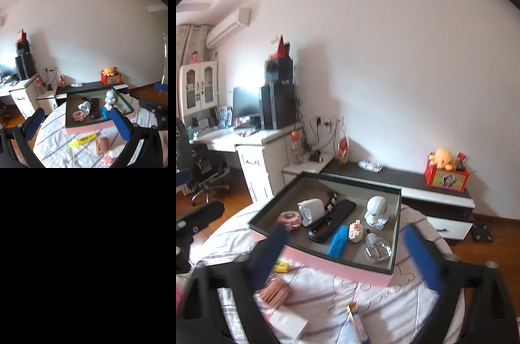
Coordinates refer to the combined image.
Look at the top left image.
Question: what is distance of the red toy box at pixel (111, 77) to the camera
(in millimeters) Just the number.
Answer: 1273

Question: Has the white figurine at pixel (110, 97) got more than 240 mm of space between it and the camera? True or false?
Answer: true

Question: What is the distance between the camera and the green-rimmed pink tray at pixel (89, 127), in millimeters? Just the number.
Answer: 255

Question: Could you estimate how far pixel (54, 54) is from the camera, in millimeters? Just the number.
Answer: 1186

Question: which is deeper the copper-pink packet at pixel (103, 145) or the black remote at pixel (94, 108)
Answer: black remote

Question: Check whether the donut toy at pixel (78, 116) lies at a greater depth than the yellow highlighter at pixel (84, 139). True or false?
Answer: true

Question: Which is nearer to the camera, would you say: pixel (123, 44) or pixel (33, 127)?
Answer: pixel (33, 127)

